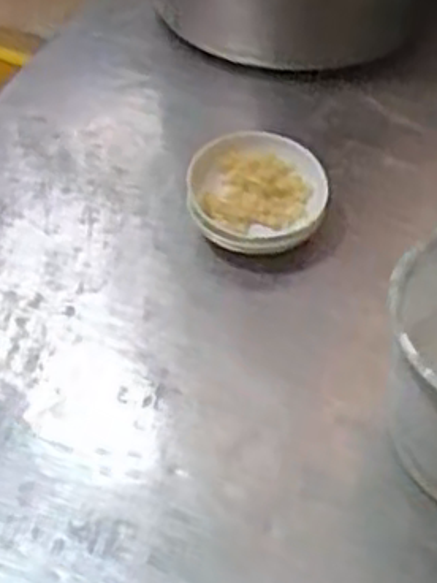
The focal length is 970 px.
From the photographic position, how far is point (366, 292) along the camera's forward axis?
62.2 cm

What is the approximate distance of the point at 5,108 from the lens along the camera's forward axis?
2.430 ft

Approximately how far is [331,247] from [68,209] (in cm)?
17.9

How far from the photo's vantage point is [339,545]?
0.498m

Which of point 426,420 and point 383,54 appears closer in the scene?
point 426,420

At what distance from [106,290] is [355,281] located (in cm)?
16.0

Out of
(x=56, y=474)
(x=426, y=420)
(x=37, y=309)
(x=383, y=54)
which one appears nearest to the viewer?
(x=426, y=420)

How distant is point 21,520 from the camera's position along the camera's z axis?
1.674 feet

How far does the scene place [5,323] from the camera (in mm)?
606

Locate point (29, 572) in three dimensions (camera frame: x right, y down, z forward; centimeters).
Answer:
(-9.3, 13.9, 48.9)

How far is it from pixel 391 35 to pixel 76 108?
267 millimetres

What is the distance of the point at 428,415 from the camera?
0.479 m

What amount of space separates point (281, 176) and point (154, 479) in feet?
0.763

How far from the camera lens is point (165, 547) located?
49.9 centimetres

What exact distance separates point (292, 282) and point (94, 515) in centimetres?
20.2

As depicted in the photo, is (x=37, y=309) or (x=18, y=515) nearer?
(x=18, y=515)

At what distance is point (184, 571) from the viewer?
1.606 feet

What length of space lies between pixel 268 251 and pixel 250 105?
16.3 centimetres

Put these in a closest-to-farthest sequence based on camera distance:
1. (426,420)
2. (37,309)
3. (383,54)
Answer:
1. (426,420)
2. (37,309)
3. (383,54)

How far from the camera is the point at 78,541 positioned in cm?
50.1

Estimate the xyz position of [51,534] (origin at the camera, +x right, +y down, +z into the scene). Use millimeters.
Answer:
(-85, 124, 504)

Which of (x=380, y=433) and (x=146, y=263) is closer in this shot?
(x=380, y=433)

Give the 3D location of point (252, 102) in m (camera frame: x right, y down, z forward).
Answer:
(0.027, -0.146, 0.752)
